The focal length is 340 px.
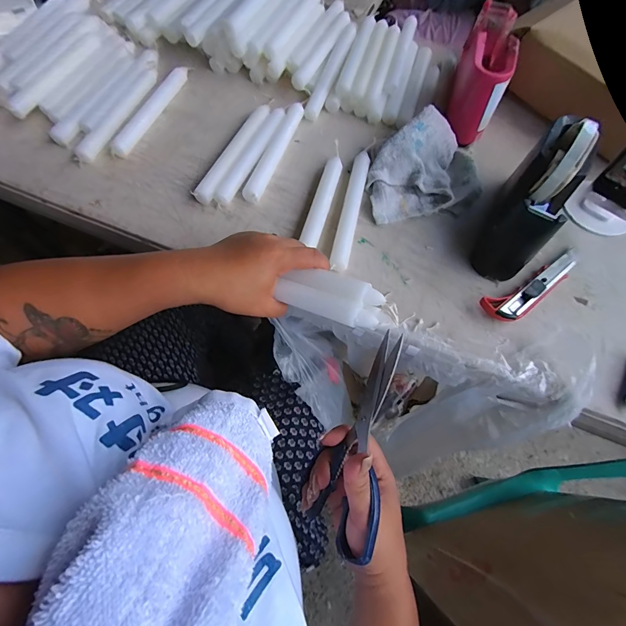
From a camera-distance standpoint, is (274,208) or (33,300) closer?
(33,300)

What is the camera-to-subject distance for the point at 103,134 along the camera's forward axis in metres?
0.463

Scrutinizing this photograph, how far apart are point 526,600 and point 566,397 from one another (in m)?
0.195

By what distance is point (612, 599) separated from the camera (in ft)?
0.934

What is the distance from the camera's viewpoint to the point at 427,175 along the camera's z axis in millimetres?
467

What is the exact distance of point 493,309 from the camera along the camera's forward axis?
382 mm

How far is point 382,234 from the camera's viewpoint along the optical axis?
1.429 feet

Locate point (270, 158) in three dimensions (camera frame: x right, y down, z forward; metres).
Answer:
(-0.058, -0.210, 0.462)

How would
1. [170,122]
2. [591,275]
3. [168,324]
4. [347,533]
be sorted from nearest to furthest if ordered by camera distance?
1. [347,533]
2. [591,275]
3. [170,122]
4. [168,324]

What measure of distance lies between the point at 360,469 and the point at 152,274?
230 mm

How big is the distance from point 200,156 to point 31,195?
221 millimetres

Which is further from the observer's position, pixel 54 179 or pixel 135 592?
pixel 54 179

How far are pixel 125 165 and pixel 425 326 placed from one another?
1.463 ft

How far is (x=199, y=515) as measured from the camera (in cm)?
17.2

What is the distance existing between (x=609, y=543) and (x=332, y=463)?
1.049 feet

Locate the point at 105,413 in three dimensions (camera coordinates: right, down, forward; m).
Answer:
(-0.136, 0.066, 0.222)

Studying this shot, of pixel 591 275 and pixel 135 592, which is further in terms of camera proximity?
pixel 591 275

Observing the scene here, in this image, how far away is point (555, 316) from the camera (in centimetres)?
39.8

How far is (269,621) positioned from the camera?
0.191 metres

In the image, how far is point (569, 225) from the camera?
1.504 feet

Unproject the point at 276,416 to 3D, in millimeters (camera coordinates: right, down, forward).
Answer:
(-49, 139, 454)

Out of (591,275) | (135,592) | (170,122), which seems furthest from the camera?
(170,122)

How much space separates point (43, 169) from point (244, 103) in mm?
295
